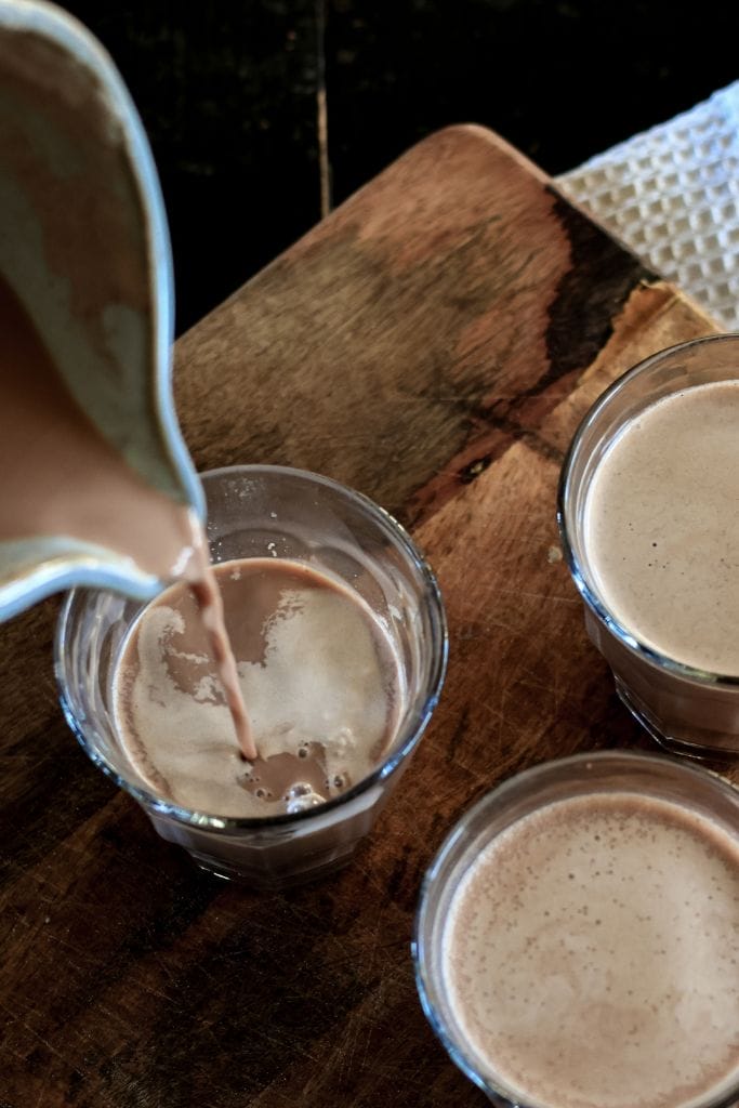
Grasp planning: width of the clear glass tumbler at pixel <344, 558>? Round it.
9 cm.
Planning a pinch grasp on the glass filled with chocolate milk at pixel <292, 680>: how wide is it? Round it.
9 cm.
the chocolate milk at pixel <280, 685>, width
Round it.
7 cm.
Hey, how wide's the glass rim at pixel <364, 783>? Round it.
8 cm.
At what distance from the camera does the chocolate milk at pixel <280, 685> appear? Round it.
56 cm.
